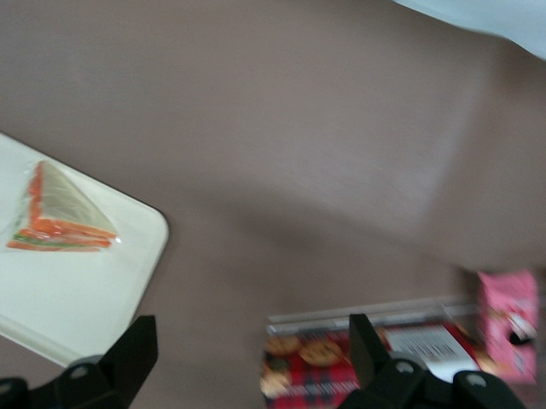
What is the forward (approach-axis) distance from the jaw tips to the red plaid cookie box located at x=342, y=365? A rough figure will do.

7 in

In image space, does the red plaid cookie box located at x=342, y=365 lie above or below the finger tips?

Below

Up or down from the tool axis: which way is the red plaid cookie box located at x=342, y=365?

Down

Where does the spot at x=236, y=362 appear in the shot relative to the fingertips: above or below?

Below

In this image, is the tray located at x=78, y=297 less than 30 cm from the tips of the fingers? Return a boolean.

False

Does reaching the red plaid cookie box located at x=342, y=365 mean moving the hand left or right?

Right

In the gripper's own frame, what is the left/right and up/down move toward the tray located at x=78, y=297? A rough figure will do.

Left: 11 in, down: 5 in

